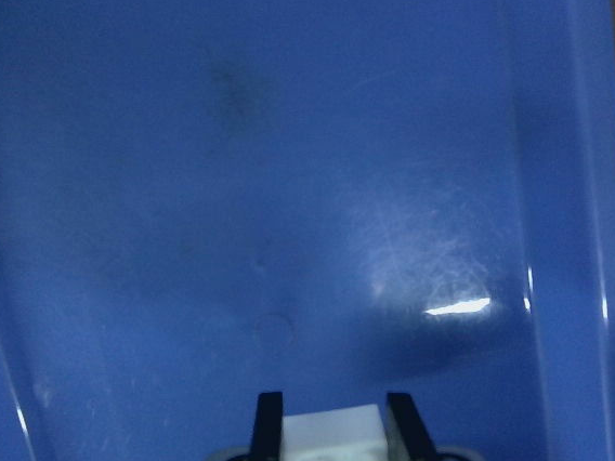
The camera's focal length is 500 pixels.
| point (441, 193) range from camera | 0.198 m |
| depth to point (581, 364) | 0.194 m |
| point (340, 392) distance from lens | 0.207 m |
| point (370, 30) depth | 0.188 m |
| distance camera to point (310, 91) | 0.189 m |
